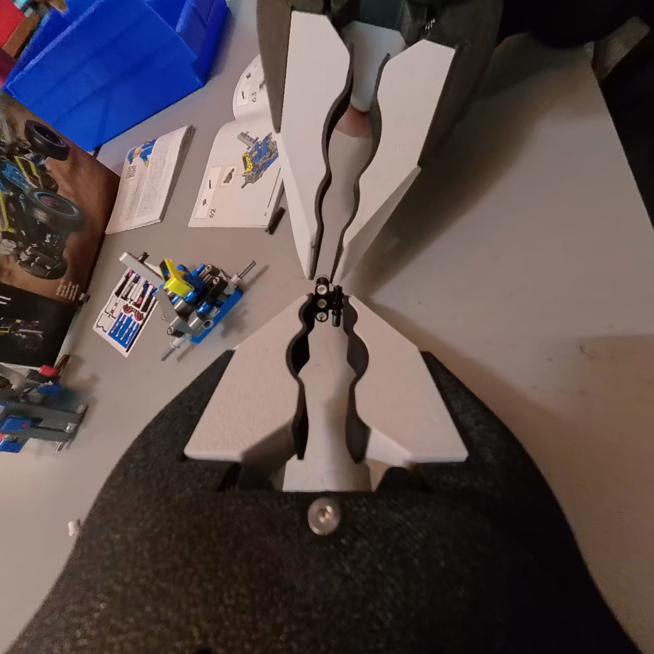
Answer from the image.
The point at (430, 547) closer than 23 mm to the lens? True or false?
false

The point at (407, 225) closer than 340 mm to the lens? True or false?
true

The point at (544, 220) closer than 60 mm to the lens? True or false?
false

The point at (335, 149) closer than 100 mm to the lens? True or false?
false

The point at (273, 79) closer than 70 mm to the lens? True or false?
false

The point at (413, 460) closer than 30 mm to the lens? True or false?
false

